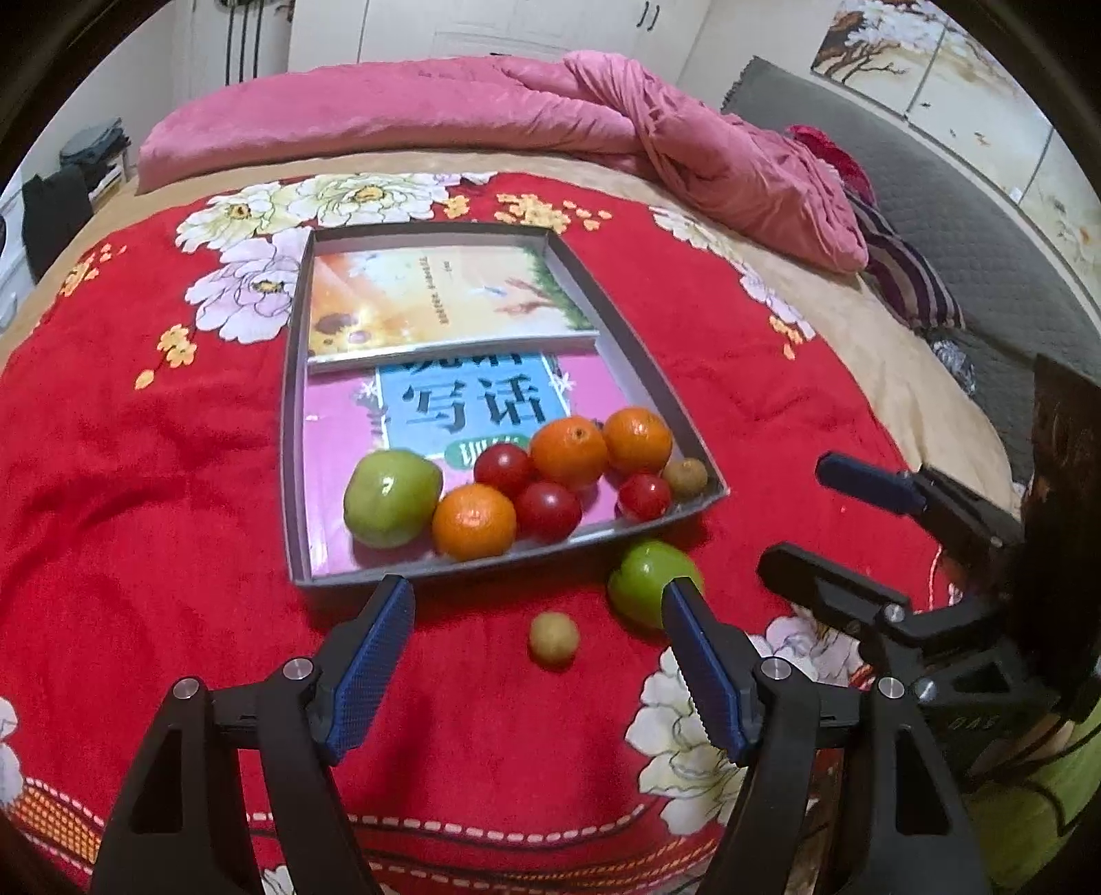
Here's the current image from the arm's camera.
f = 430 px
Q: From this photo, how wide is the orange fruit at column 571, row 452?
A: About 3.7 centimetres.
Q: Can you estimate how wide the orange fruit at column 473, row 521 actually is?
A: About 3.8 centimetres.
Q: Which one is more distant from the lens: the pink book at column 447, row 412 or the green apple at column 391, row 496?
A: The pink book.
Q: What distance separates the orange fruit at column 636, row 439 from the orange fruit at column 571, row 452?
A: About 4.7 centimetres.
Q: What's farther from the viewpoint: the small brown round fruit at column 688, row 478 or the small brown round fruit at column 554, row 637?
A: The small brown round fruit at column 688, row 478.
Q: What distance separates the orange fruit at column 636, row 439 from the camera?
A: About 23.2 centimetres.
